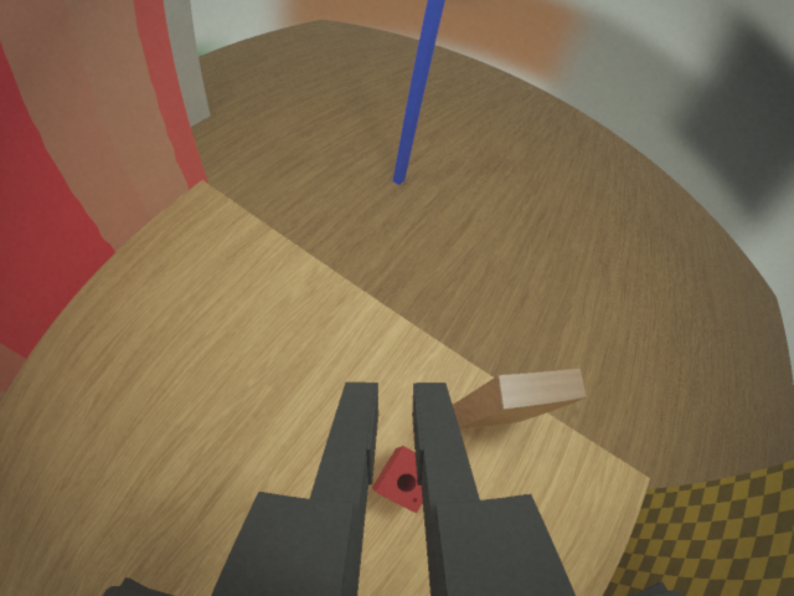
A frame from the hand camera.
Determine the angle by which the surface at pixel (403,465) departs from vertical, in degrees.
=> 90
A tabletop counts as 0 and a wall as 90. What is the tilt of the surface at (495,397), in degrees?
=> 89
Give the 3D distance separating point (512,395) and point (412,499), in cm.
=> 16.1
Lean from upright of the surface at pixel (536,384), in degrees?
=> 90
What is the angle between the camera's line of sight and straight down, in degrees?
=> 31
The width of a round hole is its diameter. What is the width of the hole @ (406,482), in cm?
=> 2.2
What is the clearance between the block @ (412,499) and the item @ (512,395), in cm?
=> 6.1
